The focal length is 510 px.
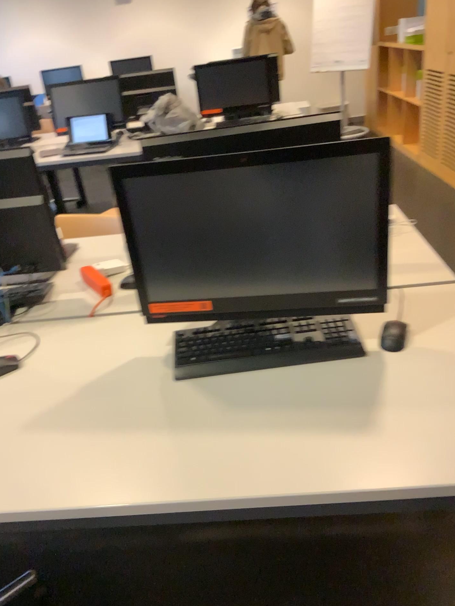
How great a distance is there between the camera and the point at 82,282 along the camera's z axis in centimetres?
175

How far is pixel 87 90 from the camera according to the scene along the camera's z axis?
4010 mm

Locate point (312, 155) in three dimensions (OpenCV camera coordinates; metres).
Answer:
(0.17, -0.30, 1.04)

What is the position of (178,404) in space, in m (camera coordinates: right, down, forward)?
(-0.11, 0.22, 1.12)

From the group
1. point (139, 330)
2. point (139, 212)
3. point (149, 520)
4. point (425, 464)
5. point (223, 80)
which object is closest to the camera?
point (425, 464)

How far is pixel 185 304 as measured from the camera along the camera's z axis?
1.23 m

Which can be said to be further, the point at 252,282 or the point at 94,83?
the point at 94,83

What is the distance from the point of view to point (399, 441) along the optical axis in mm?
952

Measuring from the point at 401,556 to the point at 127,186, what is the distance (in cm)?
130

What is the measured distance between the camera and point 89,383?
1.22 meters

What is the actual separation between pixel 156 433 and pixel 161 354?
0.90 feet

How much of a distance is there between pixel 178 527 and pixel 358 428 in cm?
92

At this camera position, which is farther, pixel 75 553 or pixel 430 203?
pixel 430 203

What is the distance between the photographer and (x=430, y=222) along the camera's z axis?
393 centimetres

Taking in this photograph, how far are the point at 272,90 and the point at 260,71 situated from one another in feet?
0.57

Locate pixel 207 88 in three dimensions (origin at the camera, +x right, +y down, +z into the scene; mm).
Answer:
(-159, -1682, 4005)

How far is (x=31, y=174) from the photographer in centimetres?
149

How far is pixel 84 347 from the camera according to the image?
1.37 metres

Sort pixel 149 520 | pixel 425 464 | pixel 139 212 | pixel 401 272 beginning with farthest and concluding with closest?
1. pixel 149 520
2. pixel 401 272
3. pixel 139 212
4. pixel 425 464

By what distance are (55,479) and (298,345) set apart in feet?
1.97

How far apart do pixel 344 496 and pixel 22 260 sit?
1.18m

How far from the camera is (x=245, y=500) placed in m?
0.89

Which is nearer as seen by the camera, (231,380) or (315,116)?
(231,380)
